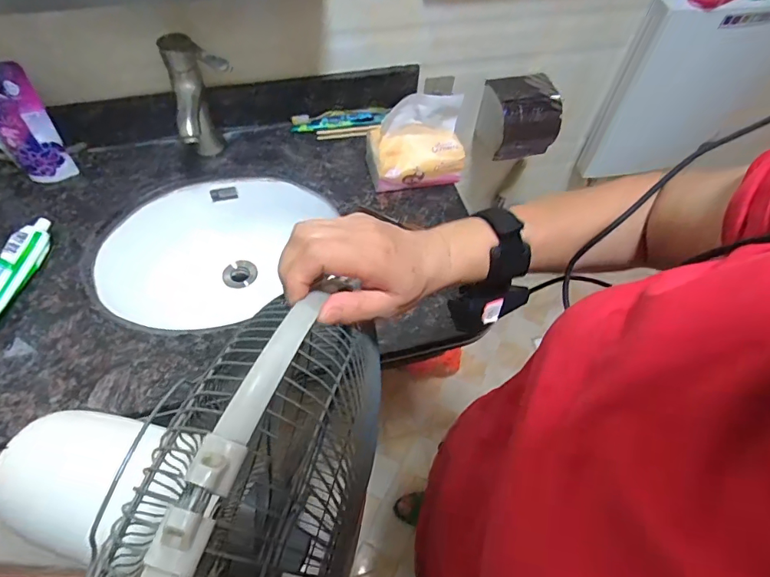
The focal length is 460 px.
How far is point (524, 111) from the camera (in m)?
0.894
